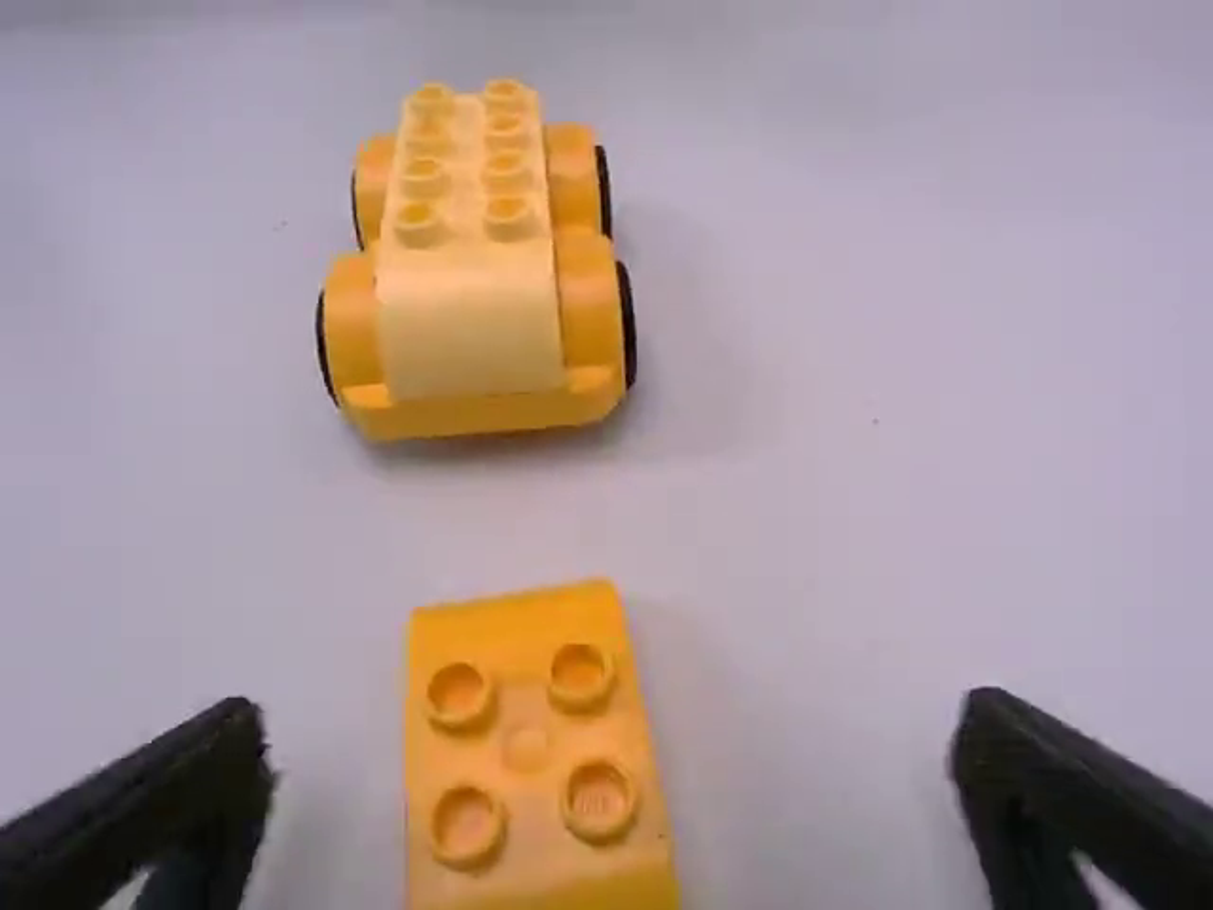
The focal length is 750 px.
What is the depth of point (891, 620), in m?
0.130
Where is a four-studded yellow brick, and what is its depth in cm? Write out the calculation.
Position in the image: (541, 761)
Opposite edges: (404, 748), (650, 744)
Apparent span = sqrt((650 - 404)**2 + (748 - 744)**2) = 246 px
Physical span ~ 3.2 cm
Distance = focal length * physical span / apparent span = 750 * 3.2 / 246 = 9.8 cm
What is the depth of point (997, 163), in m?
0.226
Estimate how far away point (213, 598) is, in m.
0.134
